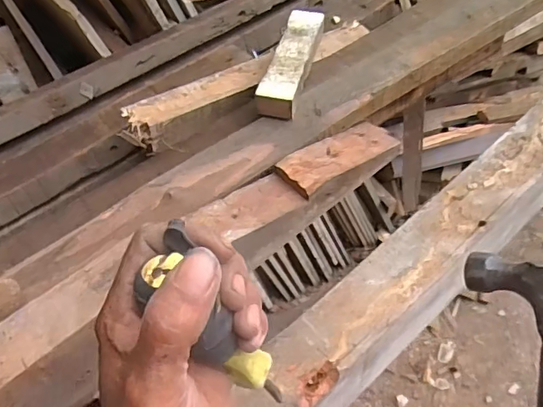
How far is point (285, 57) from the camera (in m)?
0.64
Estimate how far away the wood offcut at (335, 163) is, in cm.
61.3
